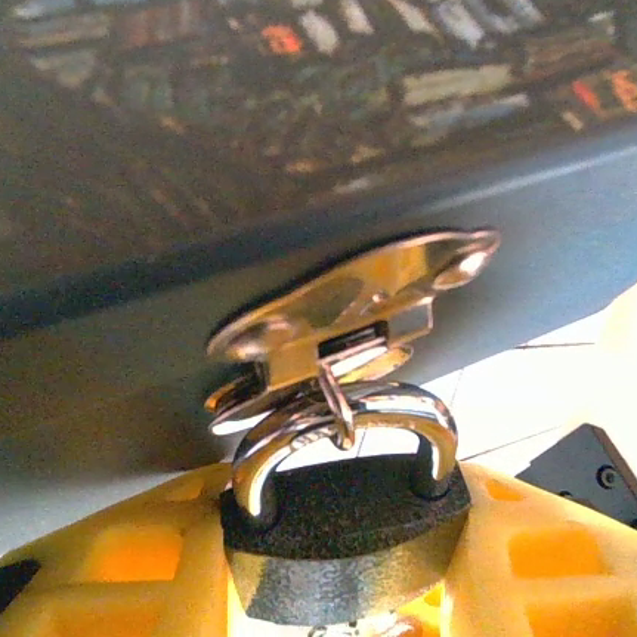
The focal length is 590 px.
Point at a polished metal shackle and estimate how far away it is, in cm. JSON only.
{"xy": [405, 407], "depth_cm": 7.8}
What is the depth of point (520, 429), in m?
0.560
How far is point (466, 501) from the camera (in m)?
0.080
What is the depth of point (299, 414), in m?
0.074
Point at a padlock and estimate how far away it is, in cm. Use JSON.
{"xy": [336, 541], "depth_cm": 7.5}
